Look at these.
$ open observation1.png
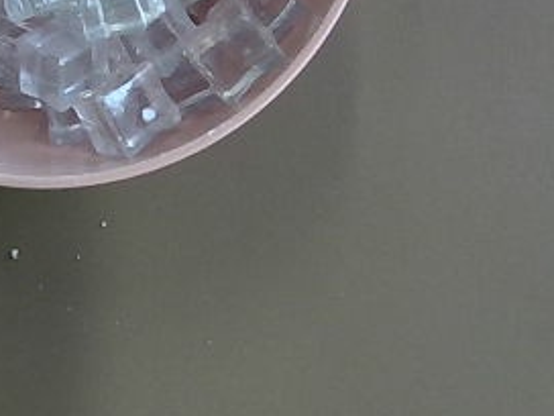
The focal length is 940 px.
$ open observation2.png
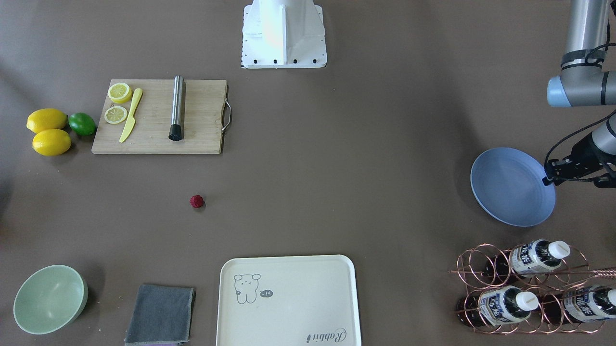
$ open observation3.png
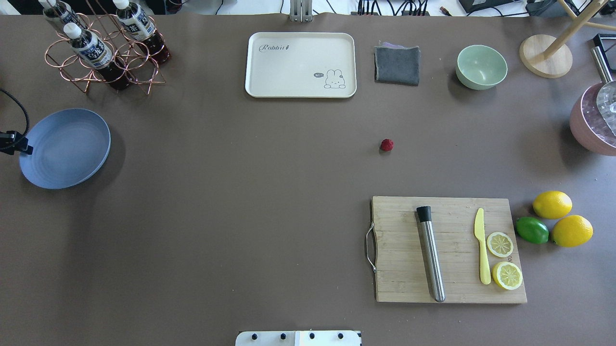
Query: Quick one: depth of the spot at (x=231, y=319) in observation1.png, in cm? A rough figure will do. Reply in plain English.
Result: I'd say 37 cm.
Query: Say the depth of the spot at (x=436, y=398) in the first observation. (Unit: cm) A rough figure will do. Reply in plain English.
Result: Close to 38 cm.
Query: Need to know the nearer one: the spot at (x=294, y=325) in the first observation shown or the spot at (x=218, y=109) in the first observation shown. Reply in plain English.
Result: The spot at (x=218, y=109) in the first observation shown, I think.
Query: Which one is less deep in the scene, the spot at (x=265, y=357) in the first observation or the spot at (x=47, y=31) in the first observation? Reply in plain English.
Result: the spot at (x=47, y=31) in the first observation
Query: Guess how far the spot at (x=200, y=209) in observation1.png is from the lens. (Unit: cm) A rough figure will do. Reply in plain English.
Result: Maybe 37 cm.
